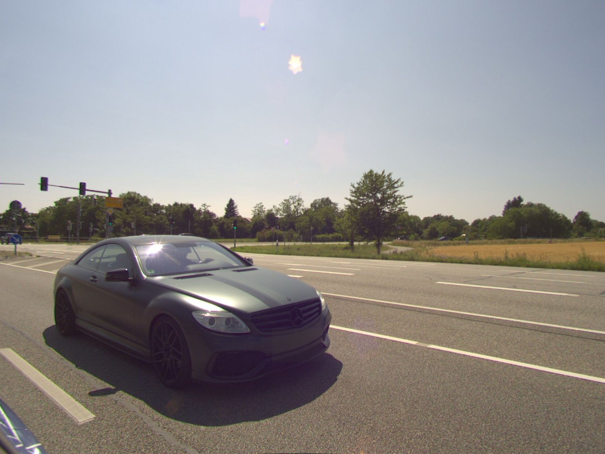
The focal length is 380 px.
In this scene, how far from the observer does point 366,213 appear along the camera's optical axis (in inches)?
1227

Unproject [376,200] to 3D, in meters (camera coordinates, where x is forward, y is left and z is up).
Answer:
(32.27, -6.38, 2.18)

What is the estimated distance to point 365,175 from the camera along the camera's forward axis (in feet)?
107

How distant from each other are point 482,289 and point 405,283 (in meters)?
1.92

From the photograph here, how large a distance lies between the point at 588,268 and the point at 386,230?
16546 millimetres

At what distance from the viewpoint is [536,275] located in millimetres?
12383

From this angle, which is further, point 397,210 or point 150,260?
point 397,210

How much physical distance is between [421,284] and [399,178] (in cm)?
2426

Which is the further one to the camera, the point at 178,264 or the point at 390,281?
the point at 390,281

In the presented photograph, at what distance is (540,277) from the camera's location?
11.8 m

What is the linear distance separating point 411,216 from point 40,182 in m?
36.9

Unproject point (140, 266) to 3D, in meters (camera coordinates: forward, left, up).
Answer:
(6.42, 2.74, -0.66)

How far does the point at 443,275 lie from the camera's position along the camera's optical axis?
39.3 feet

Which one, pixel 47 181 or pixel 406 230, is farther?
pixel 47 181

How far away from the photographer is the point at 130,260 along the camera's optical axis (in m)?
6.42

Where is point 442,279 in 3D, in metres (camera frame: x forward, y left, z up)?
(10.85, -4.03, -1.45)

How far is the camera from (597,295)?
25.4 ft

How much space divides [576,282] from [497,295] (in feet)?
13.9

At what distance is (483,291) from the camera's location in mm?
8475

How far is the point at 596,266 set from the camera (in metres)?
16.5

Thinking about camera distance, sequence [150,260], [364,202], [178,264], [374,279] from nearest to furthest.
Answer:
[178,264]
[150,260]
[374,279]
[364,202]

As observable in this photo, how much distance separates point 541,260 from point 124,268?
1886 cm

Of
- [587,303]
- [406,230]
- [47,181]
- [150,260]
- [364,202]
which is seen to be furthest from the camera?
[47,181]
